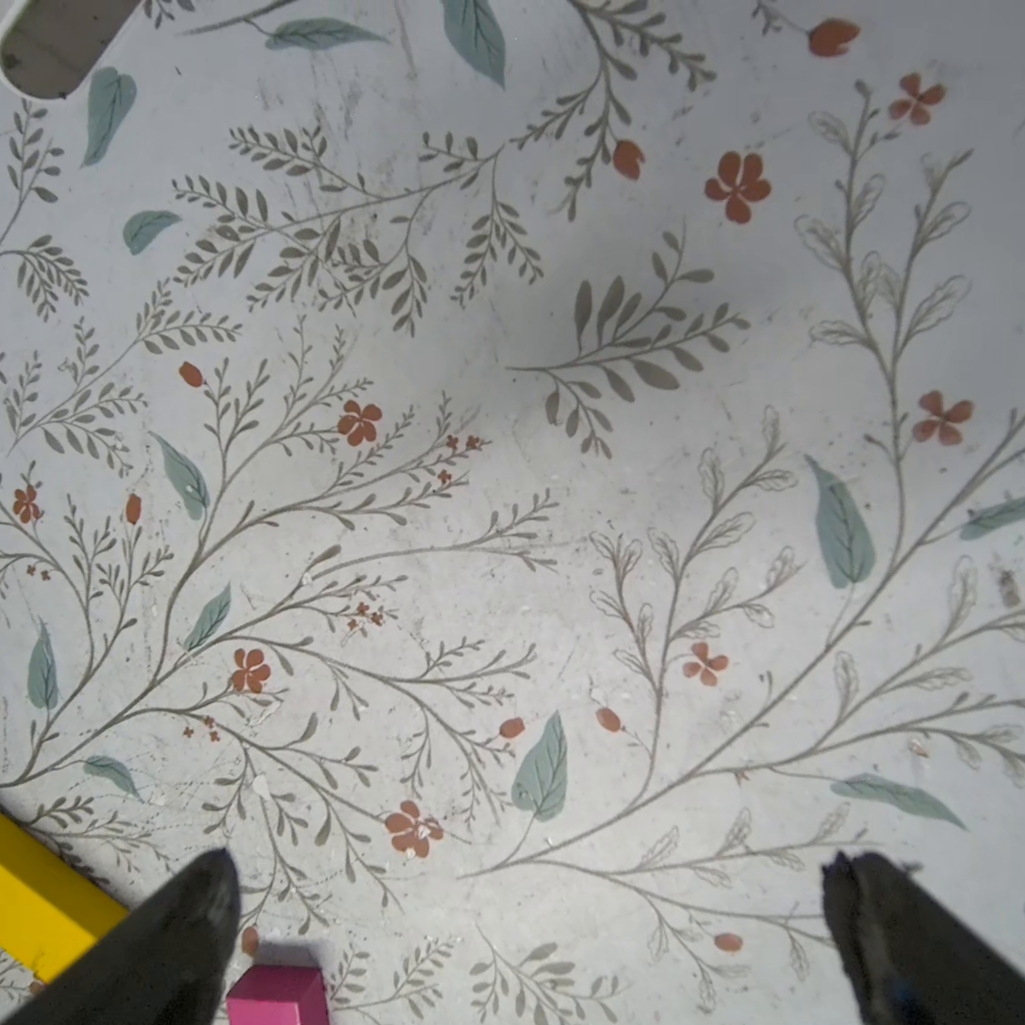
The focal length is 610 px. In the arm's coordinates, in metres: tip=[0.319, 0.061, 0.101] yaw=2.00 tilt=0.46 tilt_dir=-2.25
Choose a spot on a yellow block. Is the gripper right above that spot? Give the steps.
Yellow block: at (11, 886)
Spot straight below the gripper: (619, 700)
Error right in the picture ≈ -0.217 m
Error up in the picture ≈ -0.075 m
Picture right, in the arm's axes = (cos(yaw), sin(yaw)) = (cos(2.00), sin(2.00)) = (-0.416, 0.909)
Picture up, in the arm's axes = (-sin(yaw), cos(yaw)) = (-0.909, -0.416)
Move = error right × picture right + error up × picture up = -0.217 × (-0.416, 0.909) + (-0.075) × (-0.909, -0.416) = (0.158, -0.166) m
New position = tip + move = (0.319, 0.061) + (0.158, -0.166) = (0.477, -0.105) m
Distance to move = √(0.158² + (-0.166)²) = 0.229 m
Lined up (within 0.02 m)? 0.229 ≥ 0.02, so no
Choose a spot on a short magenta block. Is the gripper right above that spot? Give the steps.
Short magenta block: at (278, 1016)
Spot straight below the gripper: (619, 700)
Error right in the picture ≈ -0.111 m
Error up in the picture ≈ -0.104 m
Picture right, in the arm's axes = (cos(yaw), sin(yaw)) = (cos(2.00), sin(2.00)) = (-0.416, 0.909)
Picture up, in the arm's axes = (-sin(yaw), cos(yaw)) = (-0.909, -0.416)
Move = error right × picture right + error up × picture up = -0.111 × (-0.416, 0.909) + (-0.104) × (-0.909, -0.416) = (0.141, -0.058) m
New position = tip + move = (0.319, 0.061) + (0.141, -0.058) = (0.460, 0.003) m
Distance to move = √(0.141² + (-0.058)²) = 0.152 m
Lined up (within 0.02 m)? 0.152 ≥ 0.02, so no
